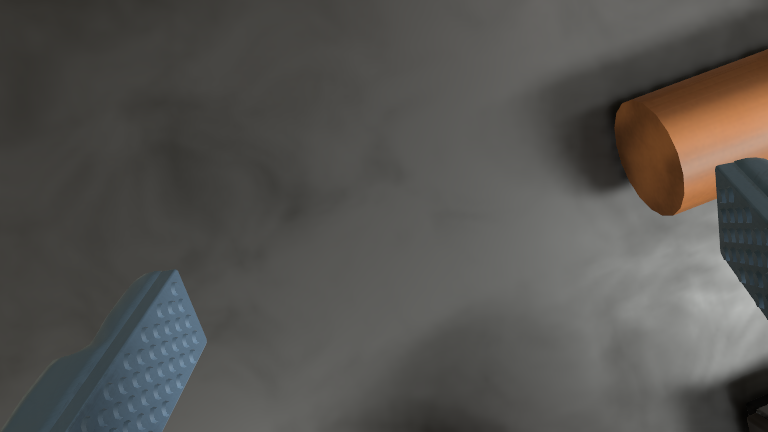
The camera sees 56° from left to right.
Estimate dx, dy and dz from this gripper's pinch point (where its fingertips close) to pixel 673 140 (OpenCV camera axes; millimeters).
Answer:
(109, -41, 151)

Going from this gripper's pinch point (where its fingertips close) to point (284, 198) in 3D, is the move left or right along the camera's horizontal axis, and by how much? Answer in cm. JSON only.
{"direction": "left", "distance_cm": 5.7}

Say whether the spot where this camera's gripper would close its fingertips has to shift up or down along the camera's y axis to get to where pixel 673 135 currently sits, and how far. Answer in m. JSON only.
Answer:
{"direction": "up", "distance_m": 0.043}

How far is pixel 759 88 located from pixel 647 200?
68 millimetres

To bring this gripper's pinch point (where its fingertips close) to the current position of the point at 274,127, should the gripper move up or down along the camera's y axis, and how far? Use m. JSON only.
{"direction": "up", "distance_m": 0.050}

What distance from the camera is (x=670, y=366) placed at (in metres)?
0.380

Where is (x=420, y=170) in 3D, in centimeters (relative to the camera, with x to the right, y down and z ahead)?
(1.7, -2.2, 34.3)

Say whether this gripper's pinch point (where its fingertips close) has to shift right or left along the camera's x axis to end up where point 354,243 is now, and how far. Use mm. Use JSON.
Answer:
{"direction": "left", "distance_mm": 25}

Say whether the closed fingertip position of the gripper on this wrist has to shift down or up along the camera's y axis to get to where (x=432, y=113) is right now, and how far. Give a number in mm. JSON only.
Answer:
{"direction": "up", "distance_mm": 57}

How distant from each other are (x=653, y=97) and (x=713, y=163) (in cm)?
3.8

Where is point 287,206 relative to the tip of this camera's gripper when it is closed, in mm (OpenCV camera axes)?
(-56, -14, 185)

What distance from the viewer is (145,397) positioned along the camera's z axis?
5.27 inches

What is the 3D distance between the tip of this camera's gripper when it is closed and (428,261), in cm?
20.0

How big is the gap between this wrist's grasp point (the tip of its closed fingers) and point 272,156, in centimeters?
19.4

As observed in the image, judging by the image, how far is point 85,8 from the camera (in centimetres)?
31.0

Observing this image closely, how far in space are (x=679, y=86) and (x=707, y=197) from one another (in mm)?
50

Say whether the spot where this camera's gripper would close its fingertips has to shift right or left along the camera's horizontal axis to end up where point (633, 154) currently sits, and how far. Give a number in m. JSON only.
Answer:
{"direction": "right", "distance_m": 0.106}

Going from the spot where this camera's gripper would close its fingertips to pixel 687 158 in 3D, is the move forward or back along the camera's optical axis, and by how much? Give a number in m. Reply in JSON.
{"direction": "forward", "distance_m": 0.151}

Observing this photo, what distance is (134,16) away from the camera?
12.36 inches

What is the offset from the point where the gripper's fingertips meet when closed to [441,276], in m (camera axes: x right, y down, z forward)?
(0.017, 0.020, 0.201)
